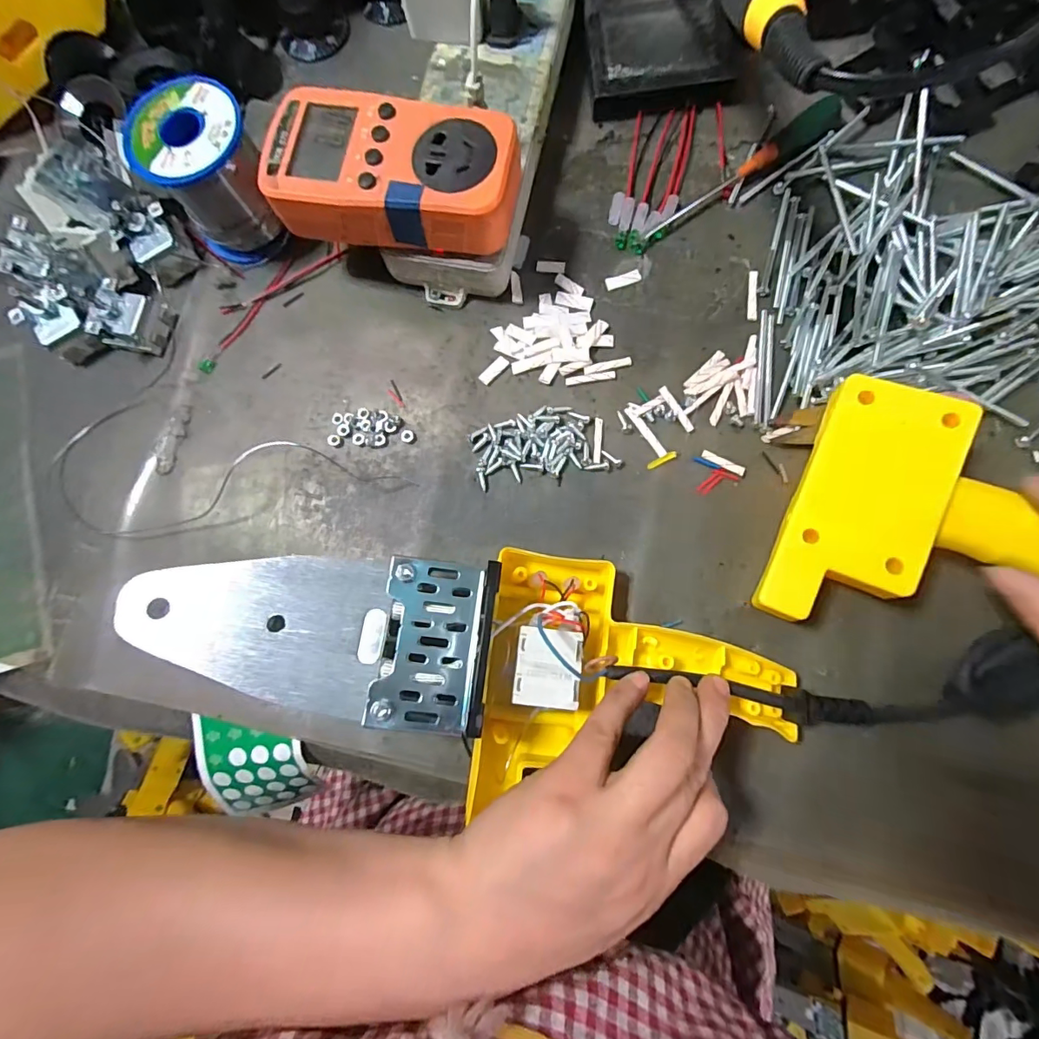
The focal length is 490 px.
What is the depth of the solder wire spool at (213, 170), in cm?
28.8
